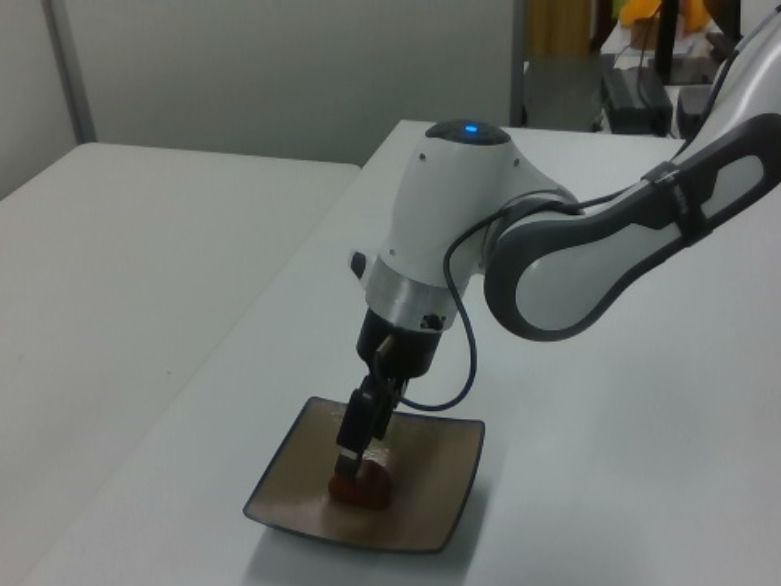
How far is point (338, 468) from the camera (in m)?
0.958
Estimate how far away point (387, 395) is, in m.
0.942
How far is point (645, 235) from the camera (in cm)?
75.9
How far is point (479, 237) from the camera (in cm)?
85.2
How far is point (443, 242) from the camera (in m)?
0.840
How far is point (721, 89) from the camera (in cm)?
77.7
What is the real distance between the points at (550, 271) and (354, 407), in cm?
23.4
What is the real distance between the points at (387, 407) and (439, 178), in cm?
23.2
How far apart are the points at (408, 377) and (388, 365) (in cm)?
2.4
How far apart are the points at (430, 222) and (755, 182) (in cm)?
25.4
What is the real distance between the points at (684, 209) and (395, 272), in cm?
24.6
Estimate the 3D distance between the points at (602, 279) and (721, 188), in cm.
11.0
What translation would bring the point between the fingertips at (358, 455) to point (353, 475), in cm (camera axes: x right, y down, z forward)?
-0.5, 1.6, -4.5
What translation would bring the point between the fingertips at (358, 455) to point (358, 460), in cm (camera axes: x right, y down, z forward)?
-0.1, 0.1, -5.4
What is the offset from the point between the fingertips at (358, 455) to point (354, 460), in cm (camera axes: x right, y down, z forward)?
-0.4, 0.1, -5.5
